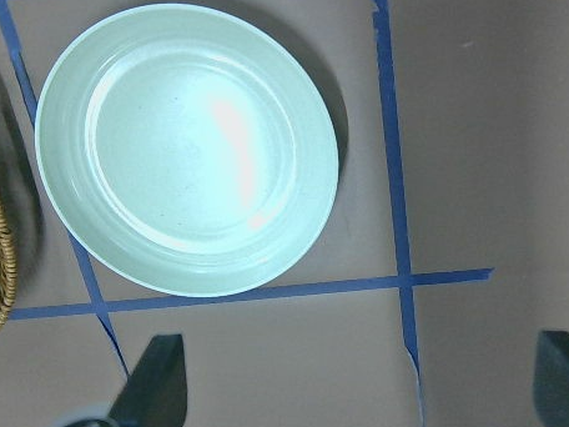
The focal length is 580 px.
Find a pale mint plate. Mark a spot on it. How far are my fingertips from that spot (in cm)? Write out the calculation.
Where the fingertips would meet: pixel (358, 346), depth ≈ 15.9 cm
Pale mint plate: pixel (186, 149), depth ≈ 39.1 cm
Ahead = object depth − fingertip depth = 39.1 − 15.9 = 23.2 cm
Right of the fingertips ≈ -9.8 cm
Down from the fingertips ≈ -7.6 cm
Distance = √(ahead² + right² + down²) = √(23.2² + (-9.8)² + (-7.6)²) = 26.3 cm
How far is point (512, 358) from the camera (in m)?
0.447
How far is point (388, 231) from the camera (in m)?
0.412
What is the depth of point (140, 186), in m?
0.403
